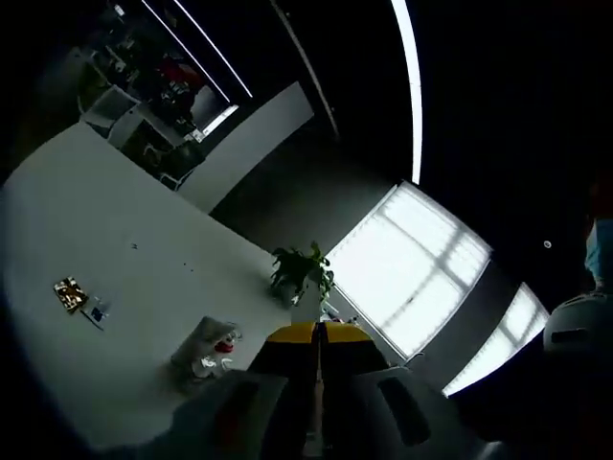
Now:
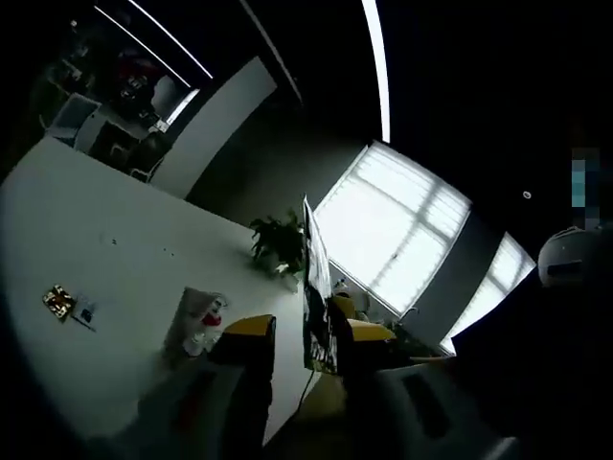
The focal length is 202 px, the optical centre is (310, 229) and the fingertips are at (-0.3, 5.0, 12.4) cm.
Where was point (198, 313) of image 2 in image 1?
[212, 340]
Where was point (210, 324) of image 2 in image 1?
[221, 351]
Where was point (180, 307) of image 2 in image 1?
[195, 331]
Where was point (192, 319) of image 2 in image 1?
[204, 343]
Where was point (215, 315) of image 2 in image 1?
[228, 344]
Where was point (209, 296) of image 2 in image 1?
[225, 326]
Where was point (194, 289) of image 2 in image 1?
[212, 319]
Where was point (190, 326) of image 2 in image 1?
[201, 349]
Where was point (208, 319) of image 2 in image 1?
[220, 346]
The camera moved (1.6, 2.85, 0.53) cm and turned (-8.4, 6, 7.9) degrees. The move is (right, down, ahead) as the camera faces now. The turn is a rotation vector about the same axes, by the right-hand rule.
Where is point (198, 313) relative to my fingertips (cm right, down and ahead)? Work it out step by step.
Same point in image 1: (212, 340)
Lens distortion: too large to triangulate
Depth ≈ 26.4 cm
Right of the camera ≈ -17.6 cm
Down from the camera ≈ 13.3 cm
Offset = (right, down, depth) - fingertips = (-17.6, 13.3, 26.4) - (-0.3, 5.0, 12.4) = (-17.3, 8.3, 14.0) cm
Would the fingertips close on that exact spot? no
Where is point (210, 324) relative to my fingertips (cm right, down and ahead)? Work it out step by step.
Same point in image 1: (221, 351)
Lens distortion: too large to triangulate
Depth ≈ 29.3 cm
Right of the camera ≈ -17.4 cm
Down from the camera ≈ 16.5 cm
Offset = (right, down, depth) - fingertips = (-17.4, 16.5, 29.3) - (-0.3, 5.0, 12.4) = (-17.1, 11.5, 16.9) cm
Would the fingertips close on that exact spot? no
